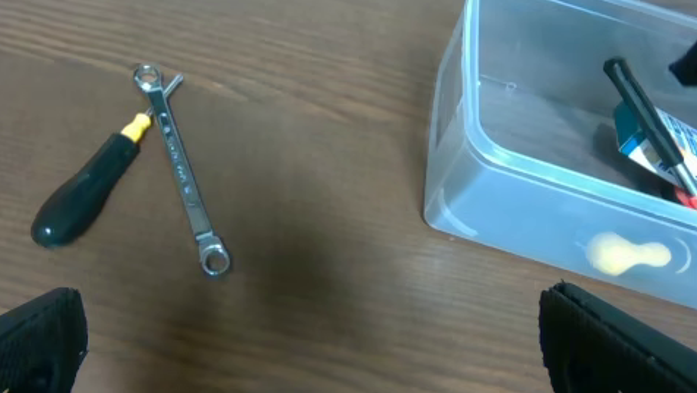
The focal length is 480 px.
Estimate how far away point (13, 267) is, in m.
0.249
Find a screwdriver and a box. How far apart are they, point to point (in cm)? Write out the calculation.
Screwdriver: at (66, 216), depth ≈ 25.5 cm
Box: at (538, 191), depth ≈ 23.0 cm
Offset in the image plane ≈ 24.3 cm
Depth offset = 25.5 − 23.0 = 2.5 cm
Total distance = √(offset in the image plane² + depth offset²) = √(24.3² + 2.5²) = 24.4 cm
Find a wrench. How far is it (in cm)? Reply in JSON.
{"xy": [147, 76], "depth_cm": 34.5}
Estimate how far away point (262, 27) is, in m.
0.402
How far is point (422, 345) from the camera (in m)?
0.264
